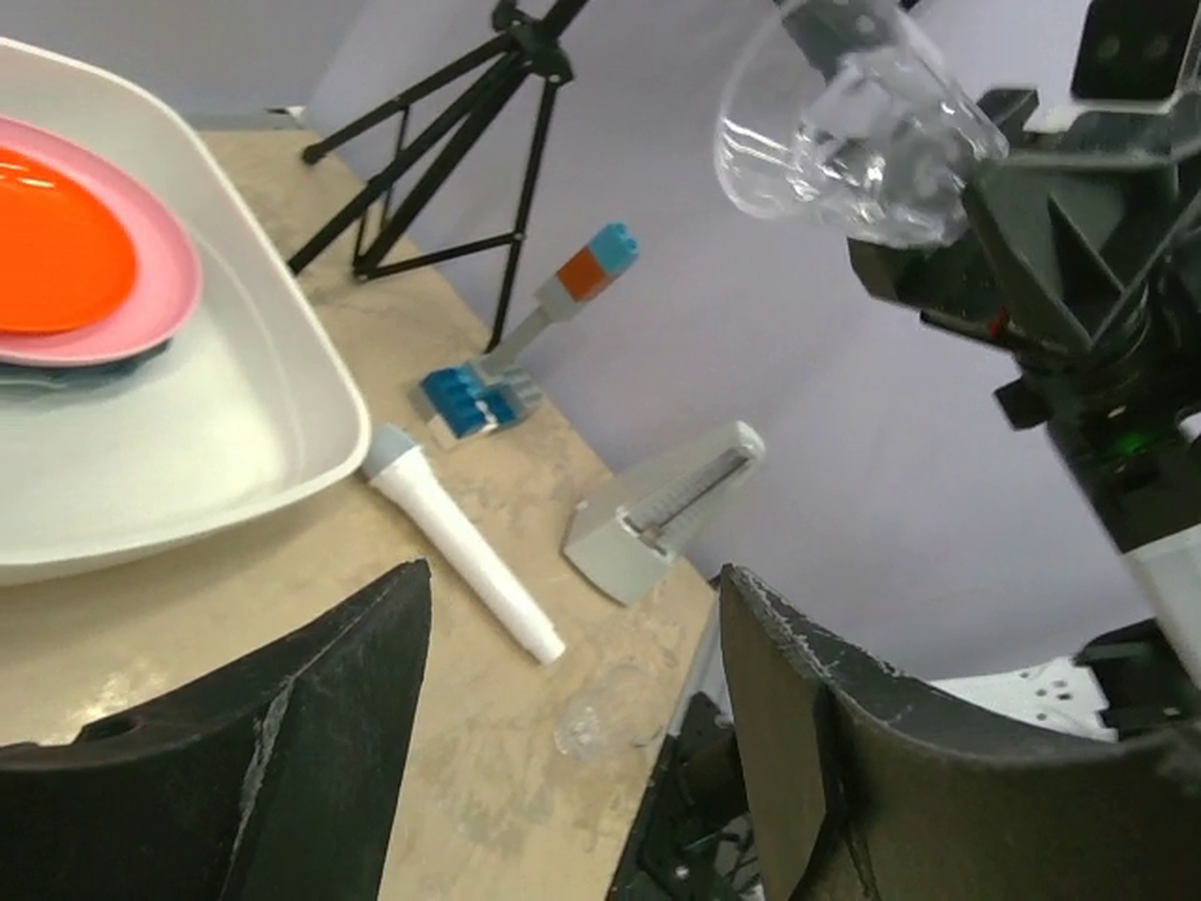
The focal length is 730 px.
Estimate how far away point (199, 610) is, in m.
0.44
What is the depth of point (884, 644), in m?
0.87
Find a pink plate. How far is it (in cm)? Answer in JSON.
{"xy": [164, 295], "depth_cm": 49.5}
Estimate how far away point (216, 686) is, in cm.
8.5
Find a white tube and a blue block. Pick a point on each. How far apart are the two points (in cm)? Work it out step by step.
White tube: at (406, 479), depth ≈ 56.6 cm
Blue block: at (614, 248), depth ≈ 60.0 cm
Offset in the image plane ≈ 24.8 cm
Depth offset = 60.0 - 56.6 = 3.4 cm
Straight-line distance = √(offset in the image plane² + depth offset²) = √(24.8² + 3.4²) = 25.0 cm
